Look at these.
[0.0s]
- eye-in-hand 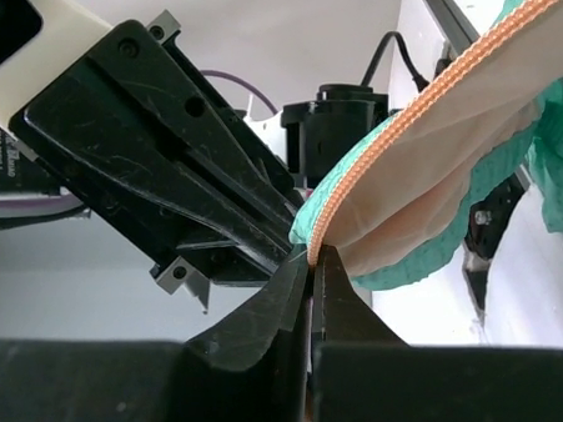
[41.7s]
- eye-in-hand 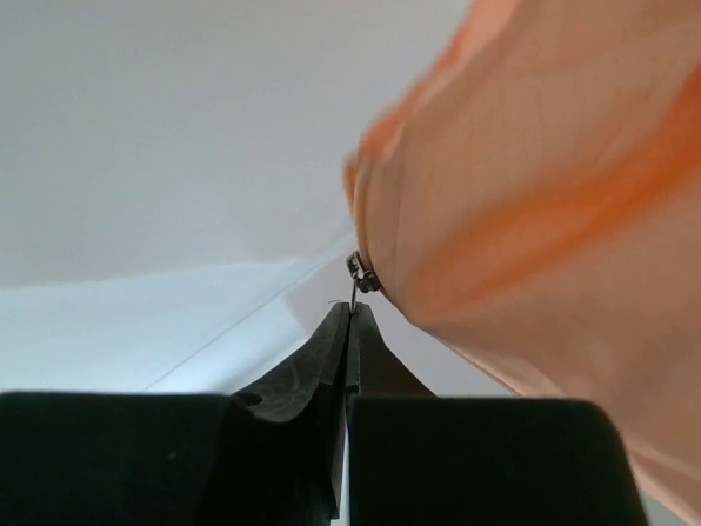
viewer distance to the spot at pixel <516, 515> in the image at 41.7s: 3 centimeters.
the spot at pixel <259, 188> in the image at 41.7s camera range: 49 centimeters.
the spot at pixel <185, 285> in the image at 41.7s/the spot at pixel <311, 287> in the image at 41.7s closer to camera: The spot at pixel <185, 285> in the image at 41.7s.
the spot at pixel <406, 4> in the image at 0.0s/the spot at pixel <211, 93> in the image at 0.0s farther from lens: The spot at pixel <406, 4> in the image at 0.0s.
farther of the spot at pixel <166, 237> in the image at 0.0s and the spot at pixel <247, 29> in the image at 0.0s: The spot at pixel <247, 29> in the image at 0.0s.
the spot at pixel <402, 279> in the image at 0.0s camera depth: 19 centimeters.
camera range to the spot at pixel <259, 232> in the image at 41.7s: 56 centimeters.
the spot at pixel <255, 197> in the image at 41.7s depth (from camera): 50 centimeters.
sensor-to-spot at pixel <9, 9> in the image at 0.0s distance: 18 centimeters.
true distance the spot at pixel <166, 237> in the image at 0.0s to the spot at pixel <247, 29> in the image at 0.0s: 50 centimeters.
